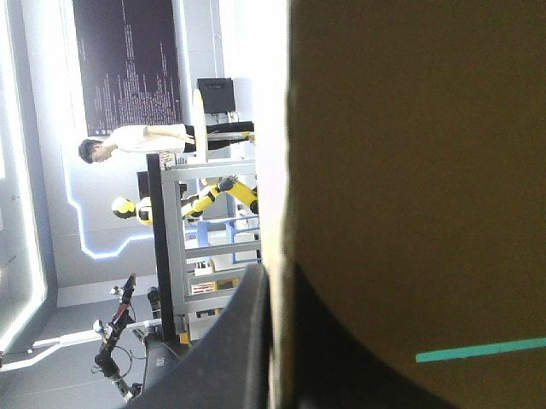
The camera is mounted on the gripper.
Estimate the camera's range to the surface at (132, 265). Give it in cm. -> Roughly 508.6 cm from the viewpoint.
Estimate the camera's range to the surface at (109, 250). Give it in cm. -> Roughly 499.5 cm from the viewpoint.
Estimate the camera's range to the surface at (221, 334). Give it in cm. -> Roughly 8.1 cm from the viewpoint.
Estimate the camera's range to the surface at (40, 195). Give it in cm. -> Roughly 464.9 cm from the viewpoint.
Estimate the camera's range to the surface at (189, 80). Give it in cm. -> Roughly 461.5 cm from the viewpoint.
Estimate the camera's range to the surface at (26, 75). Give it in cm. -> Roughly 439.9 cm from the viewpoint.
